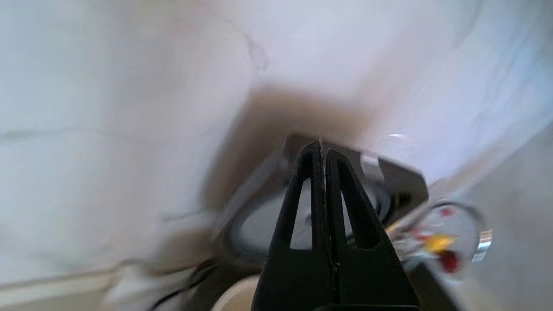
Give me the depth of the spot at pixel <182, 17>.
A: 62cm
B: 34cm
B
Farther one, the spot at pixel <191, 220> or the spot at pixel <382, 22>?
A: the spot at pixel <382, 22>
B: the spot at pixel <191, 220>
B
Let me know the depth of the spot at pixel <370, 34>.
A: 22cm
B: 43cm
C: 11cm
B
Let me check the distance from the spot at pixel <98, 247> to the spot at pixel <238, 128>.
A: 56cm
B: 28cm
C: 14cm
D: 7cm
B
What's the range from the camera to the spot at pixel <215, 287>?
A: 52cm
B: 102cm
A
